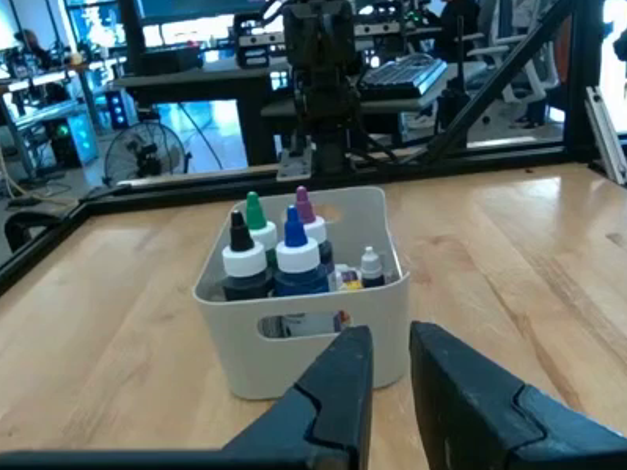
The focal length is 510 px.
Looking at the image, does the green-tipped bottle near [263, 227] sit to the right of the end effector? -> No.
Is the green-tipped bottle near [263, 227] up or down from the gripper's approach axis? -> Down.
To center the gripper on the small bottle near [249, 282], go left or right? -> Left.
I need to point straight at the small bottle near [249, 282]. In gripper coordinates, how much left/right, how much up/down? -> 0.067 m to the left and 0.074 m down.
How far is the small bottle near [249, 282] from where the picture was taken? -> 0.320 m.
